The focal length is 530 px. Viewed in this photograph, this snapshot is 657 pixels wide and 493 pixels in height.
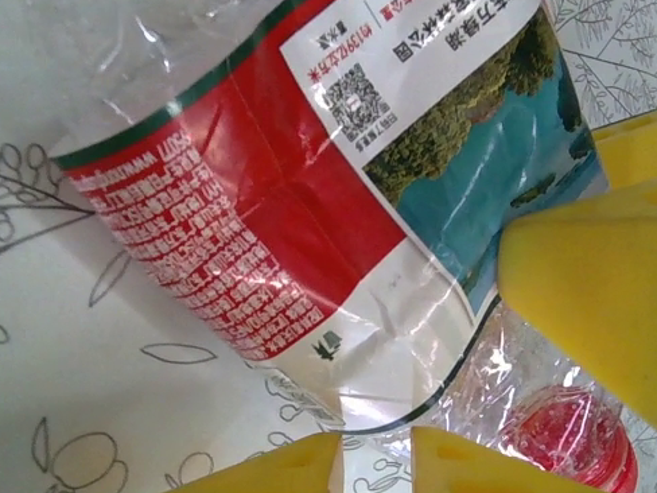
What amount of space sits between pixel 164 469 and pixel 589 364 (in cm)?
7.5

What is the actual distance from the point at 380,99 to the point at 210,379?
5.9 cm

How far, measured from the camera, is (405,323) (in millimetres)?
87

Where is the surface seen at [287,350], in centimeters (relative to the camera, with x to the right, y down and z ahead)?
(-0.6, 1.6, 8.1)

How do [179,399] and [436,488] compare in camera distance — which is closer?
[436,488]

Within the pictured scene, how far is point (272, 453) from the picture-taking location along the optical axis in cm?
8.1

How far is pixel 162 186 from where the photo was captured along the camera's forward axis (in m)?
0.070

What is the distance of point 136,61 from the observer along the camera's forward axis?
0.085m

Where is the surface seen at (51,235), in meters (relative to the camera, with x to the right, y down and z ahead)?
(-0.040, -0.002, 0.079)

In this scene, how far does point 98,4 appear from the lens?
0.265 ft

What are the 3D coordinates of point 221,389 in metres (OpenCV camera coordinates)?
(-0.020, 0.027, 0.100)

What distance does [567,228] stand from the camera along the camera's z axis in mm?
79

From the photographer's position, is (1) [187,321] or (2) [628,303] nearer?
(2) [628,303]

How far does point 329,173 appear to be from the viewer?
7.7 centimetres

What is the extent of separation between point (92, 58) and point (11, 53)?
1.0 centimetres

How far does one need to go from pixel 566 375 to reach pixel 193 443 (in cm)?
13.1

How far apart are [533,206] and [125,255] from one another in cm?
7.3

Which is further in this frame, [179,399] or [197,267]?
[179,399]

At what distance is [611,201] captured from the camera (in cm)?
8.2

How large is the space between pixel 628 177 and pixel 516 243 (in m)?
0.055

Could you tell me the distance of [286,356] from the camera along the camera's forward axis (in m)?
0.081
